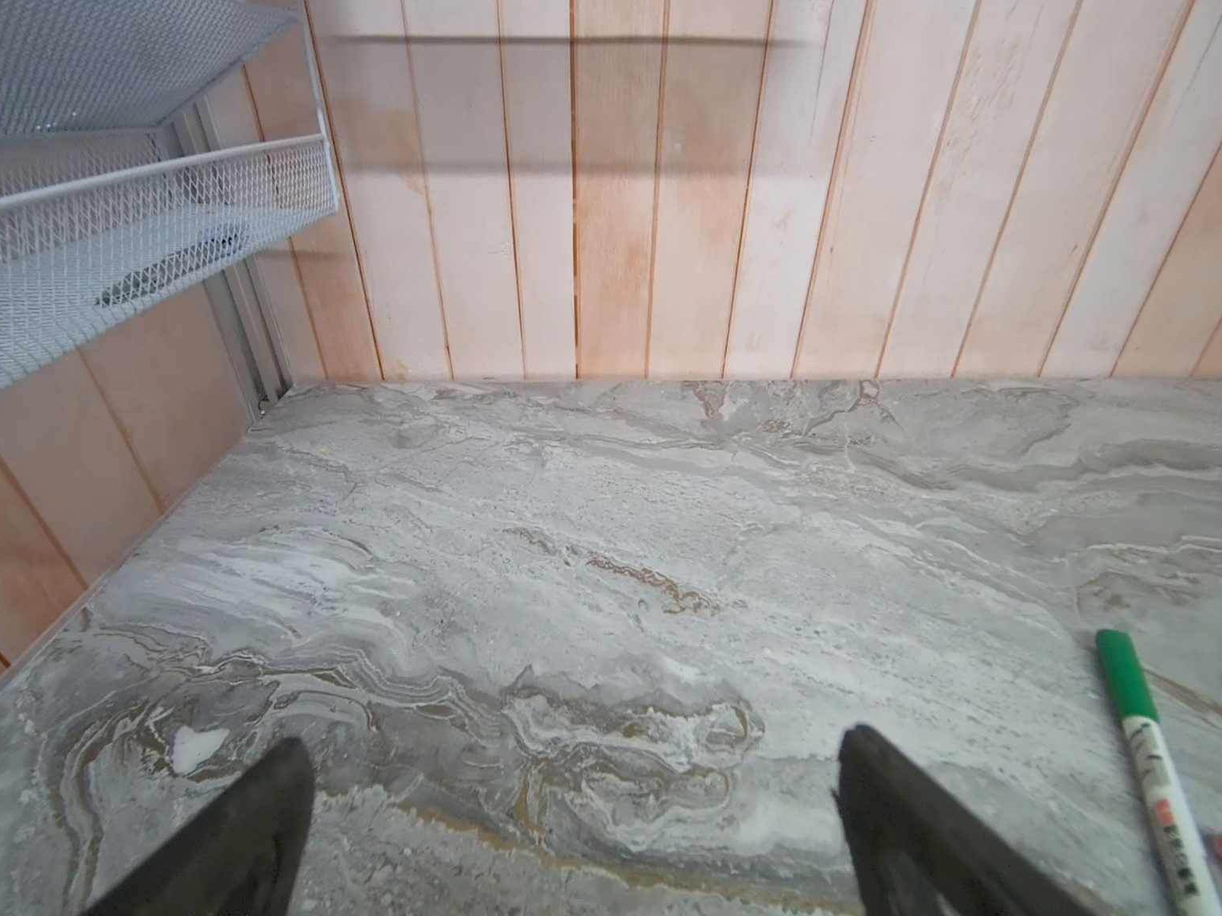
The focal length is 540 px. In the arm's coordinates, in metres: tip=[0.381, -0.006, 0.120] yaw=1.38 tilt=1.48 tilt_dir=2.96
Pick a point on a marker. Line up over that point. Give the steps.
Marker: pixel (1176, 838)
Where the gripper would land: below the image
Offset right in the image ~ 0.197 m
Offset up in the image ~ 0.033 m
Image right, in the arm's axes = (cos(yaw), sin(yaw)) = (cos(1.38), sin(1.38)) = (0.190, 0.982)
Image up, in the arm's axes = (-sin(yaw), cos(yaw)) = (-0.982, 0.190)
Move = offset right * image right + offset up * image up = 0.197 * (0.190, 0.982) + 0.033 * (-0.982, 0.190) = (0.005, 0.200) m
Goal = tip + move = (0.381, -0.006) + (0.005, 0.200) = (0.386, 0.194) m
Distance to move = sqrt(0.005**2 + 0.200**2) = 0.200 m
Lined up before the move (within 0.02 m)? 0.200 >= 0.02, so no
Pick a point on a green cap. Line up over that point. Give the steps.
Green cap: pixel (1118, 652)
Where the gripper would land: below the image
Offset right in the image ~ 0.225 m
Offset up in the image ~ 0.095 m
Image right, in the arm's axes = (cos(yaw), sin(yaw)) = (cos(1.38), sin(1.38)) = (0.190, 0.982)
Image up, in the arm's axes = (-sin(yaw), cos(yaw)) = (-0.982, 0.190)
Move = offset right * image right + offset up * image up = 0.225 * (0.190, 0.982) + 0.095 * (-0.982, 0.190) = (-0.051, 0.239) m
Goal = tip + move = (0.381, -0.006) + (-0.051, 0.239) = (0.330, 0.233) m
Distance to move = sqrt((-0.051)**2 + 0.239**2) = 0.244 m
Lined up before the move (within 0.02 m)? 0.244 >= 0.02, so no
